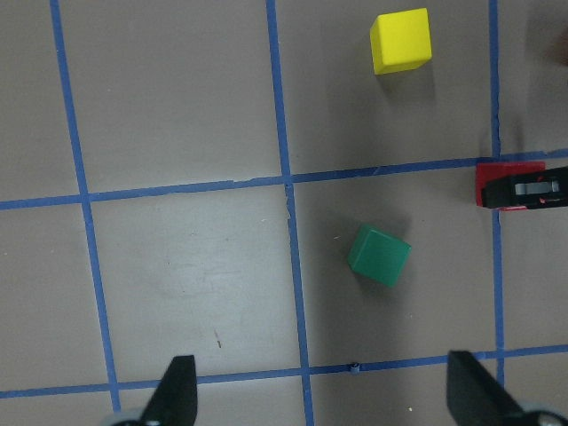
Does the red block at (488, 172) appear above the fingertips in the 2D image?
Yes

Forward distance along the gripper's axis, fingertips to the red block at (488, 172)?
12.3 inches

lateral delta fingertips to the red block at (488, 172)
Right: 8.5 inches

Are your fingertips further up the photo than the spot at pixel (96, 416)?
Yes

